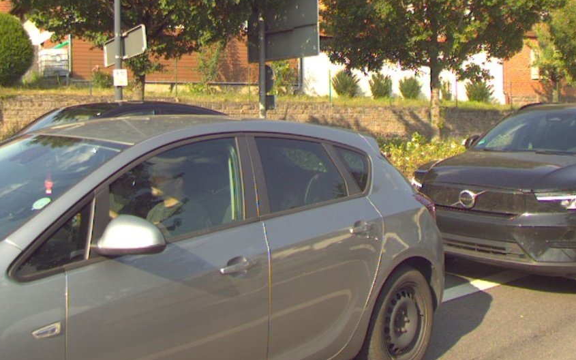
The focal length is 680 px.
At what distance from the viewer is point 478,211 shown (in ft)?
19.6

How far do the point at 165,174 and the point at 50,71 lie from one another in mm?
23096

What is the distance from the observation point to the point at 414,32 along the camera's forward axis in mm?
18165

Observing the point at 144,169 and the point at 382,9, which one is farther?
the point at 382,9

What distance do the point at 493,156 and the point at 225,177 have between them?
371 centimetres

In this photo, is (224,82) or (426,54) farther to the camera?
(224,82)

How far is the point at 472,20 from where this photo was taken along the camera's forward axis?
18.8 metres

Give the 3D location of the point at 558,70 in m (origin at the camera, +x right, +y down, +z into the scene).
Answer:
(13.23, -5.28, 34.84)

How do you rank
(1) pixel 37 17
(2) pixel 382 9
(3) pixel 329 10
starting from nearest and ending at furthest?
(1) pixel 37 17 → (2) pixel 382 9 → (3) pixel 329 10

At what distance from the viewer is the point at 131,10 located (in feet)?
43.1

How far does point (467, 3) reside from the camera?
61.3 feet

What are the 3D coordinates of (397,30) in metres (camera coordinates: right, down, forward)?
(2.86, -3.81, 18.05)

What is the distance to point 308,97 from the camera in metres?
26.5

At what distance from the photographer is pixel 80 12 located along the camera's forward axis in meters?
12.8

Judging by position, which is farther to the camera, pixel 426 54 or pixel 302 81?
pixel 302 81

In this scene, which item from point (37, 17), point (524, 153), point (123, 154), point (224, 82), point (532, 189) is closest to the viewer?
point (123, 154)

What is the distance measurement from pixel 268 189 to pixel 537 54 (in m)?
35.3

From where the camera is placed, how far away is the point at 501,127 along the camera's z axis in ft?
24.8

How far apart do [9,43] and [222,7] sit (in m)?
11.7

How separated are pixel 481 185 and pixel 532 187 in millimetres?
402

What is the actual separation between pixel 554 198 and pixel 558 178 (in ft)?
0.58

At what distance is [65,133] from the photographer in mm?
3285

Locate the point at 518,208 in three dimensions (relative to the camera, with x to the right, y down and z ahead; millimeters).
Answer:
(1847, 210, 5802)
